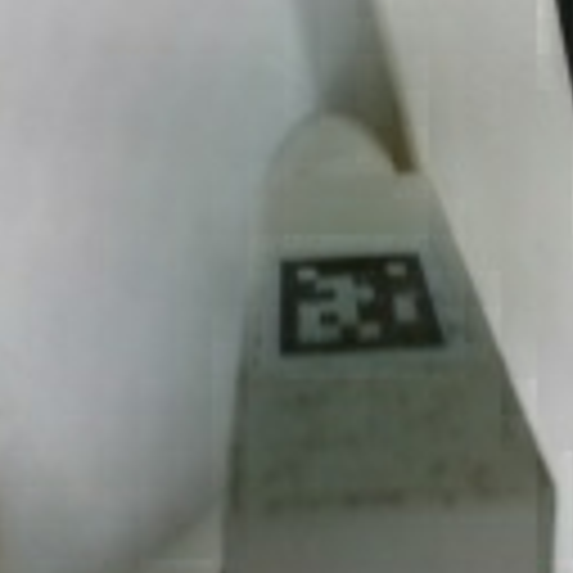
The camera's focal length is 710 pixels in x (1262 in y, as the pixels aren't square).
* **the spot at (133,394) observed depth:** 0.156 metres
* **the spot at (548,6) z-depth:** 0.116 metres
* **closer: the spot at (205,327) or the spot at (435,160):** the spot at (435,160)
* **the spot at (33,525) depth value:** 0.162 metres
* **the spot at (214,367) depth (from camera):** 0.155 metres
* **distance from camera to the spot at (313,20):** 0.143 metres
